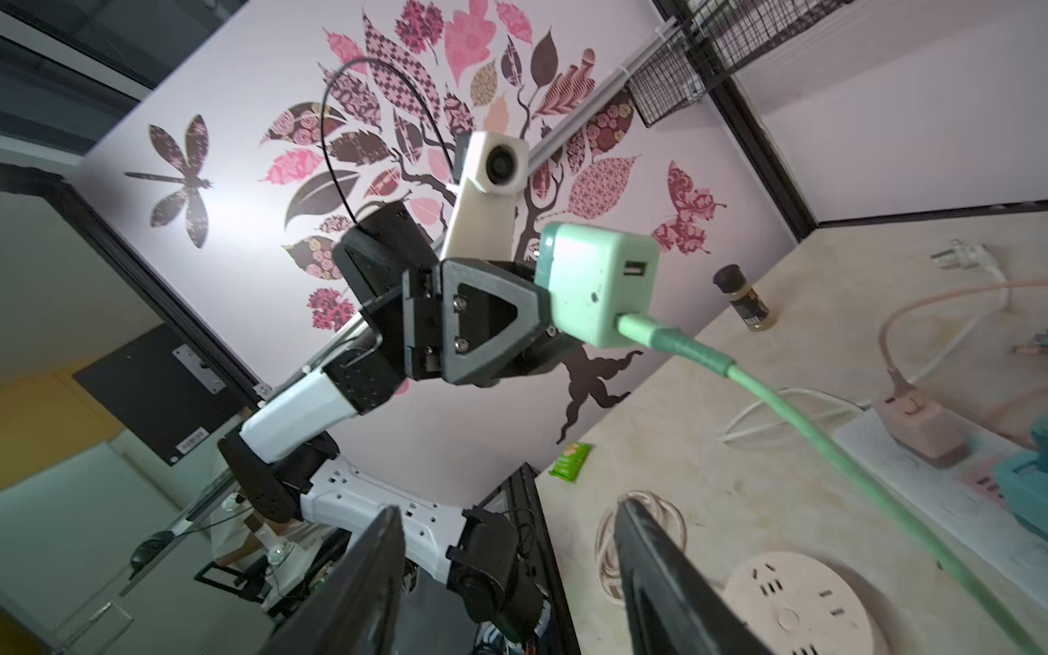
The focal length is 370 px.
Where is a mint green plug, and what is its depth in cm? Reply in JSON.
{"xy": [598, 267], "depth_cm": 13.2}
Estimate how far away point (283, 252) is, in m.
0.664
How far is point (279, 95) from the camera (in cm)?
62.5
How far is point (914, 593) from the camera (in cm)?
27.1
